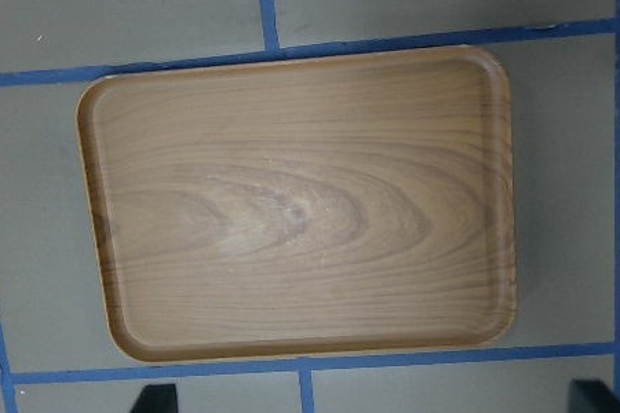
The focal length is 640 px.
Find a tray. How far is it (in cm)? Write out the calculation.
Pixel: (307, 207)
Opposite edges: (93, 222), (512, 193)
Apparent size = √((512 − 93)² + (222 − 193)²) = 420 px
Real size ≈ 31.0 cm
Distance = focal length × real size / apparent size = 640 × 31.0 / 420 = 47.2 cm
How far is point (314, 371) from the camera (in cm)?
49.9
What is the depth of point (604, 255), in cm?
46.9
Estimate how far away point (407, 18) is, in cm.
44.2
